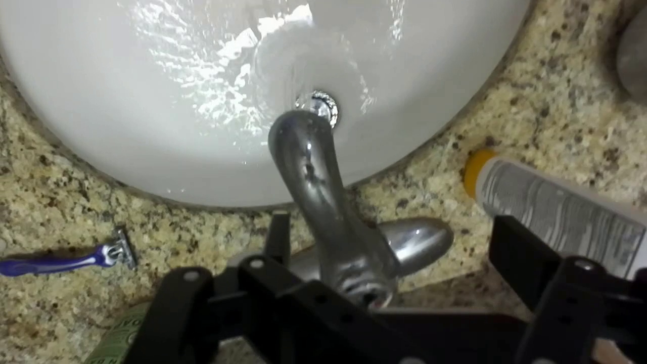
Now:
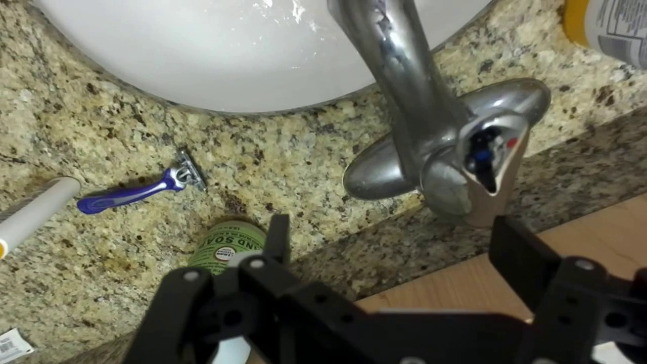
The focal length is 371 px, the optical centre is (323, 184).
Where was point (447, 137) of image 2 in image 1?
[359, 263]
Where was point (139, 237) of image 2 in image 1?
[55, 305]
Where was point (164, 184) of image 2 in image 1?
[93, 259]
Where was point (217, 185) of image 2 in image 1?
[148, 265]
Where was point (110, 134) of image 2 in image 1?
[51, 203]
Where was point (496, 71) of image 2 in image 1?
[410, 208]
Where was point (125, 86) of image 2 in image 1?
[78, 162]
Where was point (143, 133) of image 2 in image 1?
[85, 207]
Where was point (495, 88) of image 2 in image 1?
[408, 222]
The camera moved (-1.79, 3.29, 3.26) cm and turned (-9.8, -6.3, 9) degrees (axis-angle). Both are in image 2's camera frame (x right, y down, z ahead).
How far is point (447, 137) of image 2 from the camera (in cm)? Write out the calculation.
In image 1: (359, 263)
Lens distortion: small
Corrected for the turn = (359, 263) rotated by (9.8, 6.3, -9) degrees = (407, 190)
Parallax in y = 190 - 137 = 53 px
Pixels from centre = 190 - 184 = 6 px
Depth = (focal length × move down - pixels from centre × move ahead) / parallax = (371 × 3.29 - 6 × 3.26) / 53 = (1220.59 - 19.56) / 53 = 1201.03 / 53 = 22.7 cm
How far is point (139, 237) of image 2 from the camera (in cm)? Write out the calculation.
In image 1: (55, 305)
Lens distortion: small
Corrected for the turn = (55, 305) rotated by (9.8, 6.3, -9) degrees = (137, 265)
Parallax in y = 265 - 237 = 28 px
Pixels from centre = 265 - 184 = 81 px
Depth = (focal length × move down - pixels from centre × move ahead) / parallax = (371 × 3.29 - 81 × 3.26) / 28 = (1220.59 - 264.06) / 28 = 956.53 / 28 = 34.2 cm
